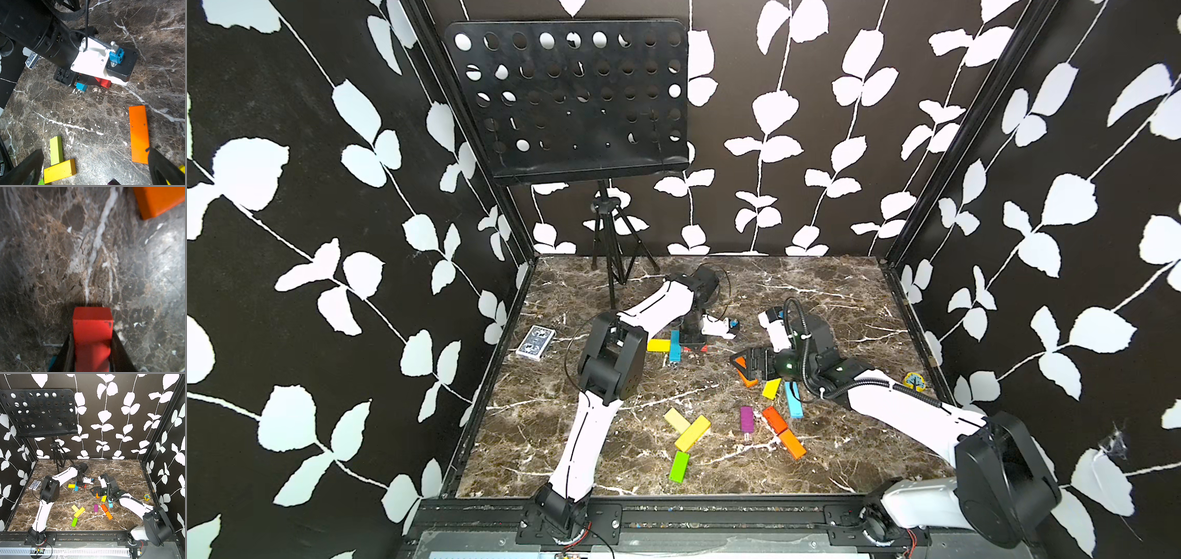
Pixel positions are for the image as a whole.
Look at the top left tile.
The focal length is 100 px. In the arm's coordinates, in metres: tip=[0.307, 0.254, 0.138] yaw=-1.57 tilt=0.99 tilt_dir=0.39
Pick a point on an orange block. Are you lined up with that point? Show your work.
Orange block: pixel (138, 134)
Where the gripper would land if lowered vertically: (127, 149)
Gap right in the picture ≈ 0.026 m
Gap up in the picture ≈ 0.023 m
Picture right, in the arm's axes = (cos(yaw), sin(yaw)) = (cos(-1.57), sin(-1.57)) = (0.001, -1.000)
Picture up, in the arm's axes = (-sin(yaw), cos(yaw)) = (1.000, 0.001)
Move = gap right * picture right + gap up * picture up = 0.026 * (0.001, -1.000) + 0.023 * (1.000, 0.001) = (0.023, -0.026) m
Target = tip + move = (0.307, 0.254) + (0.023, -0.026) = (0.330, 0.228) m
Distance to move = sqrt(0.023^2 + (-0.026)^2) = 0.035 m
Lined up (within 0.02 m)? 0.035 >= 0.02, so no
